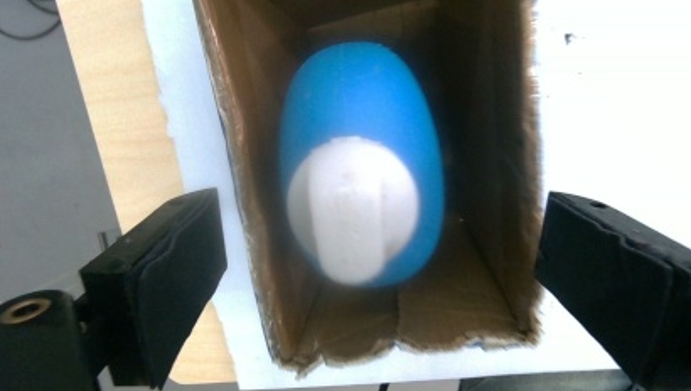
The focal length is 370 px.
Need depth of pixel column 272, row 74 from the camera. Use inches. Roughly 6.5 in
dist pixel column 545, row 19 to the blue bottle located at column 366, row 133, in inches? Roughly 8.8 in
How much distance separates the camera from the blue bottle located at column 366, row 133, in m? Roughly 0.098 m
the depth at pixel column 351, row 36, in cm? Roughly 25.8 cm
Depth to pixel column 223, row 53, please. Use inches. Roughly 4.7 in
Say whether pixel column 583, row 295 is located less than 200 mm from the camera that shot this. Yes
